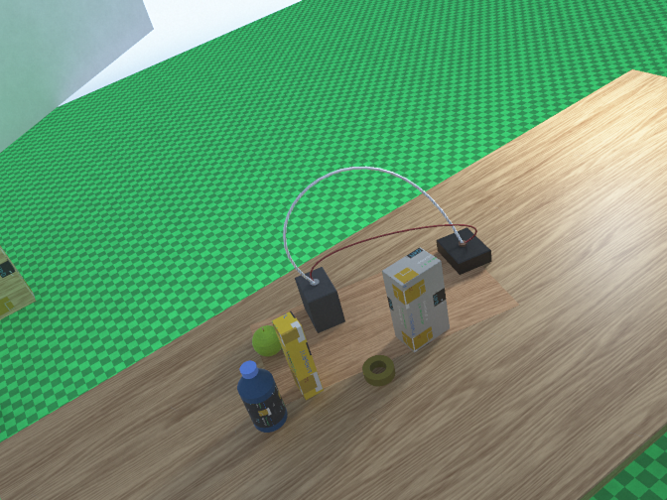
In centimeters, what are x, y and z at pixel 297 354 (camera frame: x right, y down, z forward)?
(-6.5, 18.8, 107.8)

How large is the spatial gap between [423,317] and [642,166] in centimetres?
74.8

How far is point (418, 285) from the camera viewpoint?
110.1 cm

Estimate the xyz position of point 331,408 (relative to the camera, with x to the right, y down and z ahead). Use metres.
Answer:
(-0.005, 0.295, 1.125)

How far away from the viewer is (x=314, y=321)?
1.256 m

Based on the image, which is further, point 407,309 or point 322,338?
point 322,338

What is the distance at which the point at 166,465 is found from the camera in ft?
3.602

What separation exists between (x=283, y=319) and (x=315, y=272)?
0.786 ft

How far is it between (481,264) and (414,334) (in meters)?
0.275

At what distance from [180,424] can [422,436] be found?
469mm

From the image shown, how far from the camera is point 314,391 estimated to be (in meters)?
1.148

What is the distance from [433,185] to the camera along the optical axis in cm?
288.5

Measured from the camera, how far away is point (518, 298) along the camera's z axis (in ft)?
4.082

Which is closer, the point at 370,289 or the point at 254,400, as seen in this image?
the point at 254,400

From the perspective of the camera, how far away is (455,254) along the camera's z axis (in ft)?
4.367

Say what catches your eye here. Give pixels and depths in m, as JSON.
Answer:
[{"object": "box", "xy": [298, 354], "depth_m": 1.079}, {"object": "bottle", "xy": [261, 398], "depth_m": 1.051}]

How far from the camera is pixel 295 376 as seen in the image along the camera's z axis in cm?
112.9

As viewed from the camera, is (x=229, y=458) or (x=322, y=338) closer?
(x=229, y=458)
